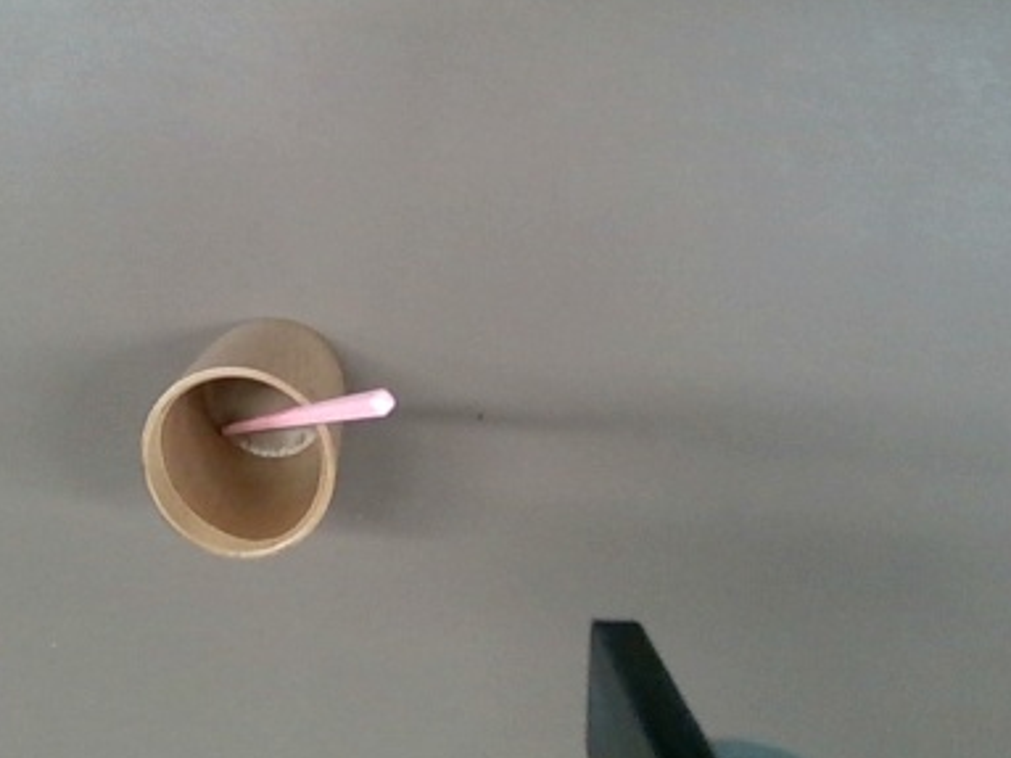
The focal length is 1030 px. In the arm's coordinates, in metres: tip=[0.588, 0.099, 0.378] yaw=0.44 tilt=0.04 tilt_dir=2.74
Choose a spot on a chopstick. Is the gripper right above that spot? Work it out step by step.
Chopstick: pixel (307, 418)
Spot straight below the gripper: (356, 321)
Offset right in the image ≈ -0.017 m
Offset up in the image ≈ -0.019 m
Image right, in the arm's axes = (cos(yaw), sin(yaw)) = (cos(0.44), sin(0.44)) = (0.905, 0.426)
Image up, in the arm's axes = (-sin(yaw), cos(yaw)) = (-0.426, 0.905)
Move = offset right × image right + offset up × image up = -0.017 × (0.905, 0.426) + (-0.019) × (-0.426, 0.905) = (-0.007, -0.024) m
Target = tip + move = (0.588, 0.099) + (-0.007, -0.024) = (0.581, 0.075) m
Length of the move = √((-0.007)² + (-0.024)²) = 0.025 m
Lined up (within 0.02 m)? 0.025 ≥ 0.02, so no
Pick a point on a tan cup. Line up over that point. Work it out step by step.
Tan cup: pixel (241, 474)
Spot straight below the gripper: (356, 321)
Offset right in the image ≈ -0.057 m
Offset up in the image ≈ -0.069 m
Image right, in the arm's axes = (cos(yaw), sin(yaw)) = (cos(0.44), sin(0.44)) = (0.905, 0.426)
Image up, in the arm's axes = (-sin(yaw), cos(yaw)) = (-0.426, 0.905)
Move = offset right × image right + offset up × image up = -0.057 × (0.905, 0.426) + (-0.069) × (-0.426, 0.905) = (-0.022, -0.087) m
Target = tip + move = (0.588, 0.099) + (-0.022, -0.087) = (0.566, 0.012) m
Length of the move = √((-0.022)² + (-0.087)²) = 0.090 m
Lined up before moving (within 0.02 m)? 0.090 ≥ 0.02, so no
